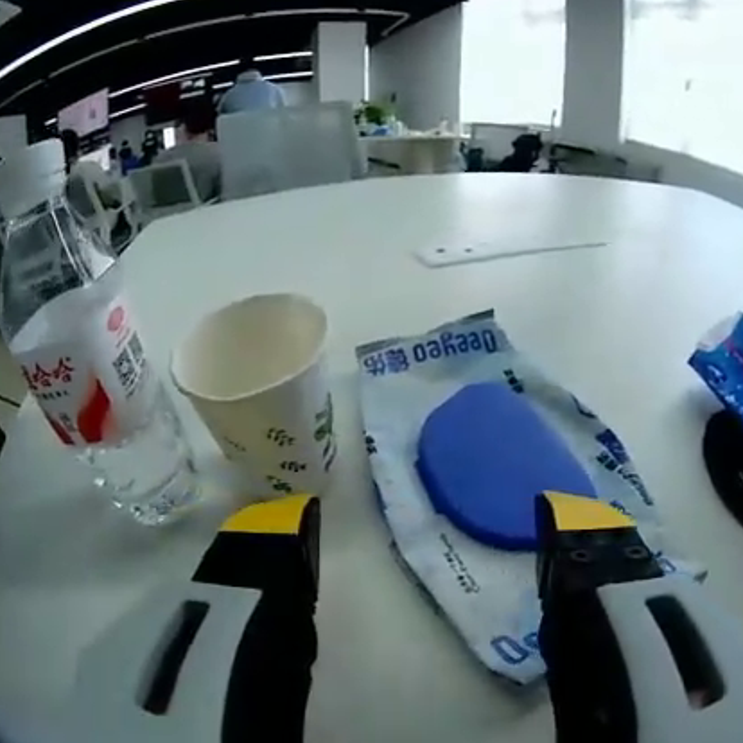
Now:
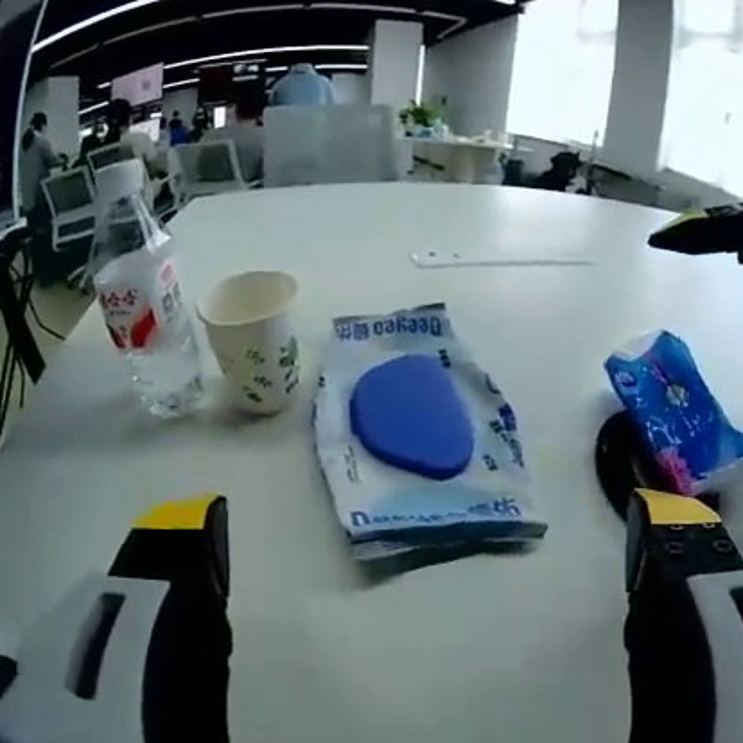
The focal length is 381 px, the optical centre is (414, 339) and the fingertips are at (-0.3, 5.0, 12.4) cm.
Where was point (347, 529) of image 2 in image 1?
[500, 672]
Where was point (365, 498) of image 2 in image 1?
[497, 611]
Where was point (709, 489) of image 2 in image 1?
out of view
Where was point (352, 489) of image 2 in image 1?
[475, 603]
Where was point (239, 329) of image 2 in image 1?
[250, 401]
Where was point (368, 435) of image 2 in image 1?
[460, 511]
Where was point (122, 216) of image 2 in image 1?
[38, 232]
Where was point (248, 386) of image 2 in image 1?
[273, 476]
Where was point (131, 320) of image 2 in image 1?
[74, 404]
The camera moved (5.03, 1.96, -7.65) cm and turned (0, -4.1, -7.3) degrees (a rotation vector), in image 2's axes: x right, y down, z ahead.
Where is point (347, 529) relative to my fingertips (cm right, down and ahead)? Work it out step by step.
Match in image 1: (500, 672)
Lens distortion: too large to triangulate
Depth by eye ≈ 15.5 cm
Right of the camera ≈ -3.0 cm
Down from the camera ≈ 8.6 cm
From the fingertips = (right, down, depth) − fingertips = (-3.0, 8.6, 15.5) − (-0.3, 5.0, 12.4) = (-2.7, 3.6, 3.1) cm
Is that point where the fingertips would close? no
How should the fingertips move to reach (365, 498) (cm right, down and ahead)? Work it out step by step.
Match in image 1: (497, 611)
Lens distortion: too large to triangulate
Depth by eye ≈ 18.5 cm
Right of the camera ≈ -2.6 cm
Down from the camera ≈ 8.2 cm
From the fingertips = (right, down, depth) − fingertips = (-2.6, 8.2, 18.5) − (-0.3, 5.0, 12.4) = (-2.3, 3.2, 6.1) cm
Is that point where the fingertips would close? no
